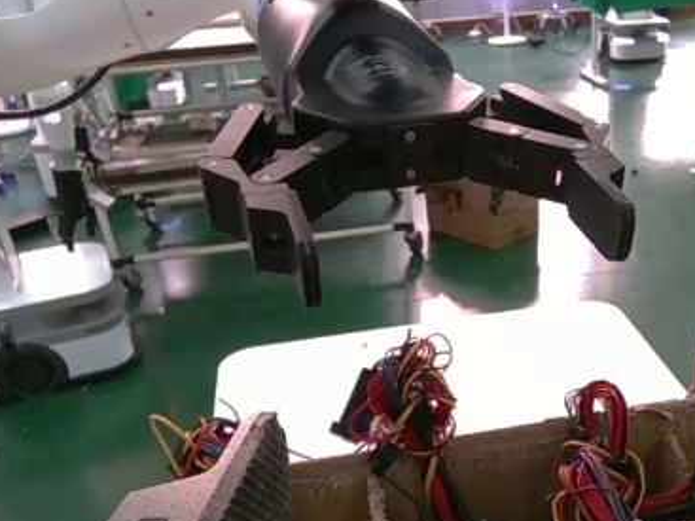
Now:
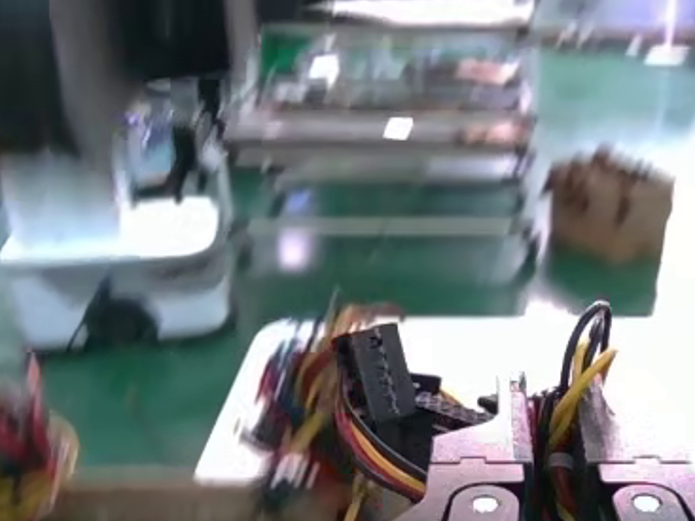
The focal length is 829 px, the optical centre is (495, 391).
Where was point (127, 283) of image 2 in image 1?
[28, 331]
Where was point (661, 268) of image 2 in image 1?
[538, 245]
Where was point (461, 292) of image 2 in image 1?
[356, 295]
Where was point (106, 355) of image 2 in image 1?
[17, 405]
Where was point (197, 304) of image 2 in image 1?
[102, 342]
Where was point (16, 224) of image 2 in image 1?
out of view
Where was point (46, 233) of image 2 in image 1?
out of view
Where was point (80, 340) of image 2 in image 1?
out of view
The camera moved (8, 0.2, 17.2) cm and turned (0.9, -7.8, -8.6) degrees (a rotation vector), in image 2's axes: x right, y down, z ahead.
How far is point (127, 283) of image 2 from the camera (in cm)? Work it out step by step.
Same point in image 1: (28, 331)
Lens distortion: small
Corrected for the turn = (28, 331) rotated by (-0.9, 7.8, 8.6) degrees = (179, 291)
Parallax in x = 179 - 127 = 52 px
Pixels from centre = 179 - 495 = -316 px
Depth = (focal length * move right - pixels from centre * move ahead) / parallax = (829 * 8 - (-316) * 17.2) / 52 = (6632 - (-5435.2)) / 52 = 12067.2 / 52 = 232.1 cm
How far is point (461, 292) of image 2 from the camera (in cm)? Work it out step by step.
Same point in image 1: (356, 295)
Lens distortion: small
Corrected for the turn = (356, 295) rotated by (-0.9, 7.8, 8.6) degrees = (485, 298)
Parallax in x = 485 - 461 = 24 px
Pixels from centre = 485 - 495 = -10 px
Depth = (focal length * move right - pixels from centre * move ahead) / parallax = (829 * 8 - (-10) * 17.2) / 24 = (6632 - (-172)) / 24 = 6804 / 24 = 283.5 cm
